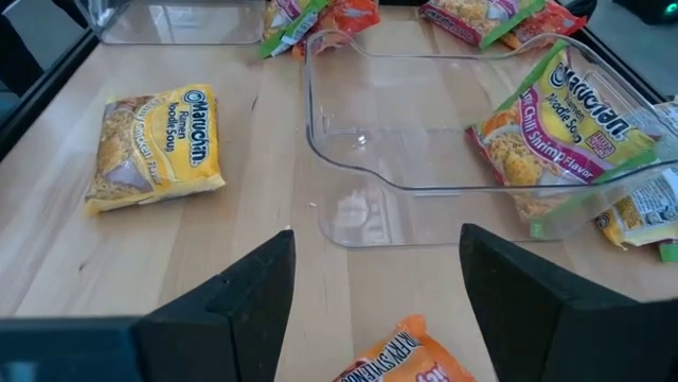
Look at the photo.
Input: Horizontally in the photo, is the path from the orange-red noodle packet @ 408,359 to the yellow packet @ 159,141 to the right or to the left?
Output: left
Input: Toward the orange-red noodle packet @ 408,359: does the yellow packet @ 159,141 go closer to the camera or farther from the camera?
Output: closer
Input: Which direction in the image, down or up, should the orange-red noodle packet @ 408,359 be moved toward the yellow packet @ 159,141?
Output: up
